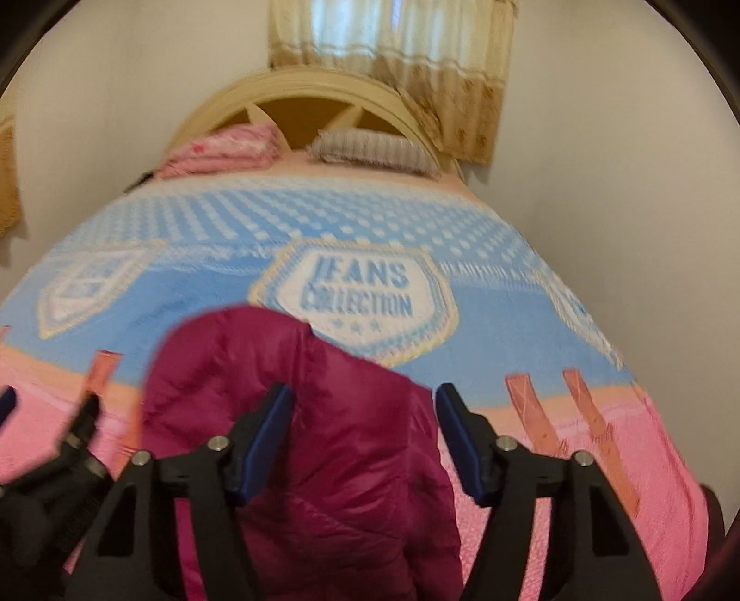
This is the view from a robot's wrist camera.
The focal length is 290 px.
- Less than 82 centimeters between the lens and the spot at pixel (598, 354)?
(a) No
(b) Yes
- b
